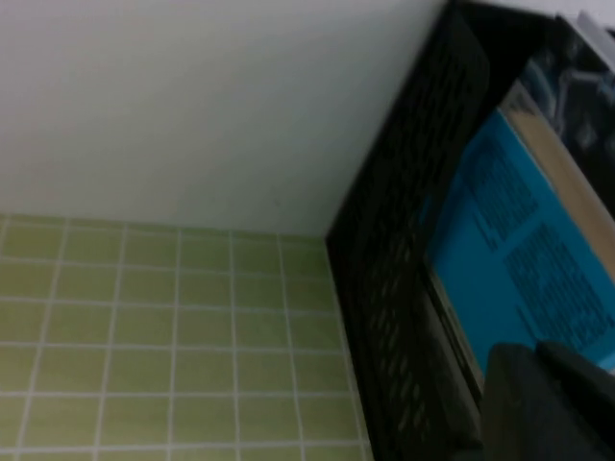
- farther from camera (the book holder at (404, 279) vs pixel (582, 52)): the book holder at (404, 279)
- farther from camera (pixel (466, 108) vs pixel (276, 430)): pixel (276, 430)
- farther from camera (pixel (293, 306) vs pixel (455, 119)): pixel (293, 306)
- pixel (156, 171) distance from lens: 20.3 inches
